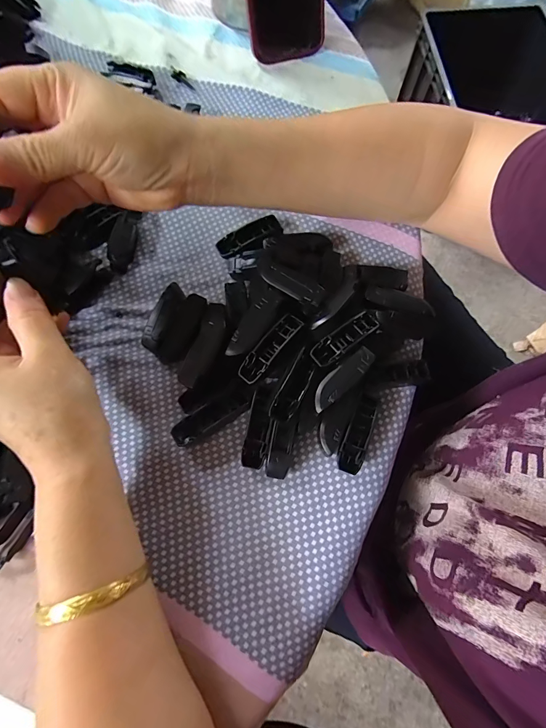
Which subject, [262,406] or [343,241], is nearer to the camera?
[262,406]

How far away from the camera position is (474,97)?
3.763 ft

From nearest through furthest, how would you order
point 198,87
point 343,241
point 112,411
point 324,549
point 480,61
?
point 324,549
point 112,411
point 343,241
point 198,87
point 480,61

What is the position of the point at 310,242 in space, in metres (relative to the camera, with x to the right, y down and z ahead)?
(0.030, -0.097, 0.278)

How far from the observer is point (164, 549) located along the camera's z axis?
0.23 meters

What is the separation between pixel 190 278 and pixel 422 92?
5.735ft

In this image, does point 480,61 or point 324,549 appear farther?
point 480,61

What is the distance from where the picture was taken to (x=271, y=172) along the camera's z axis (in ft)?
0.70

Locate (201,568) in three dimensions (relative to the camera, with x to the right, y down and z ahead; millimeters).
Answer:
(-46, 131, 222)

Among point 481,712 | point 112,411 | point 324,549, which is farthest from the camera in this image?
point 112,411

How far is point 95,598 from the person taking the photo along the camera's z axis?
0.17 m

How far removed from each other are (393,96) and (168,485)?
1885mm

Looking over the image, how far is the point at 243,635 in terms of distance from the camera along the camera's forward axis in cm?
21.1

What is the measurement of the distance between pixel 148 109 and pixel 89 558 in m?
0.22

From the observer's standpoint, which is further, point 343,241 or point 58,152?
point 343,241

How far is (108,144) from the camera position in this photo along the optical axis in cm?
17.1

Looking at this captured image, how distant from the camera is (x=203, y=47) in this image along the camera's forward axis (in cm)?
35.9

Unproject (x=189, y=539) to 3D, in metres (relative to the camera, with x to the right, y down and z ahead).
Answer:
(-0.055, 0.116, 0.227)

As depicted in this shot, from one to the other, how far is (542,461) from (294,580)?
0.17 metres

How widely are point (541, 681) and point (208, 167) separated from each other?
0.29m

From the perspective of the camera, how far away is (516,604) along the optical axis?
0.17 meters

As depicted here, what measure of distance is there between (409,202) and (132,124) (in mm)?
195

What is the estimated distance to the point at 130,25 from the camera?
36.7 centimetres
